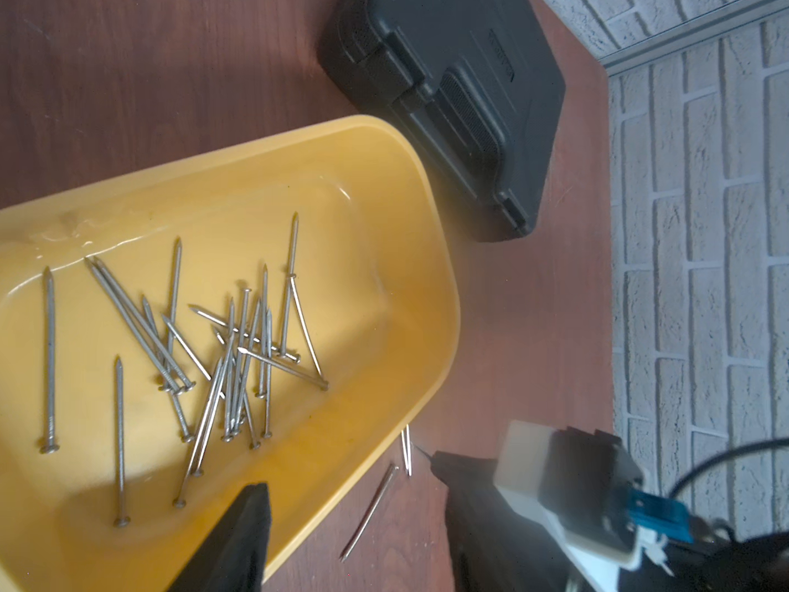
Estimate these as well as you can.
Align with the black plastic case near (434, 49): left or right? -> right
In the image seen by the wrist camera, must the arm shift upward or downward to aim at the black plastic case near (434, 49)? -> up
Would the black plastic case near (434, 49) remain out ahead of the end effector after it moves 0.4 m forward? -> nope
